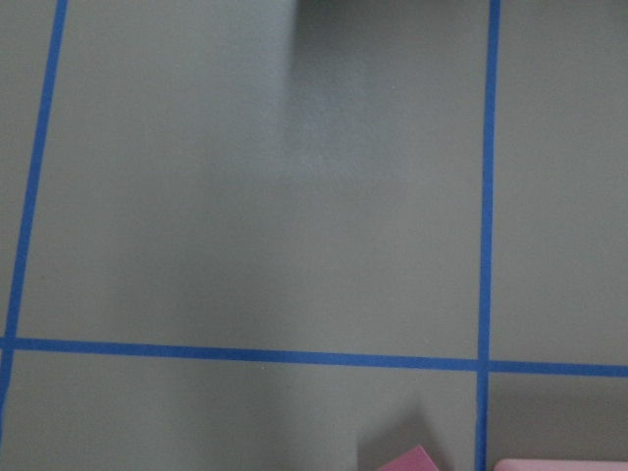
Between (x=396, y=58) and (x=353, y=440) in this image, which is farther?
(x=396, y=58)

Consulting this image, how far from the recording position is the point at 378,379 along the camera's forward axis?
38.6cm

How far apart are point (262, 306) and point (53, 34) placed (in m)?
0.313

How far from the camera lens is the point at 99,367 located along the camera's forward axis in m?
0.380

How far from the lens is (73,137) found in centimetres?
40.2

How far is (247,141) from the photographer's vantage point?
1.332ft

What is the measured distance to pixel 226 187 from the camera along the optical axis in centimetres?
40.1

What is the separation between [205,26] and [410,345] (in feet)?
1.124

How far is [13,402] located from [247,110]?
31.8 cm

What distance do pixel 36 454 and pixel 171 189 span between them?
24.6 cm

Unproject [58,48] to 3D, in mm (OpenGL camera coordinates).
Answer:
(-233, 169, -410)

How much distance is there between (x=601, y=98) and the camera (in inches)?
16.51

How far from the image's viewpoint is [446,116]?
41.4cm

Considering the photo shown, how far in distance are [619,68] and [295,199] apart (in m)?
0.329

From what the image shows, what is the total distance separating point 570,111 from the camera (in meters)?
0.417

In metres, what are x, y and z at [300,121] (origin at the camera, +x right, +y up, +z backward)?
(-0.012, 0.102, -0.409)

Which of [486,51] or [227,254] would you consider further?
[486,51]

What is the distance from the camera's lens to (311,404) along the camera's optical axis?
382 mm

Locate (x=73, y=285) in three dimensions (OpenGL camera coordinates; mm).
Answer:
(-207, -44, -388)

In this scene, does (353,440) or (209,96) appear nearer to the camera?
(353,440)

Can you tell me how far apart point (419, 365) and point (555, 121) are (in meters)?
0.255
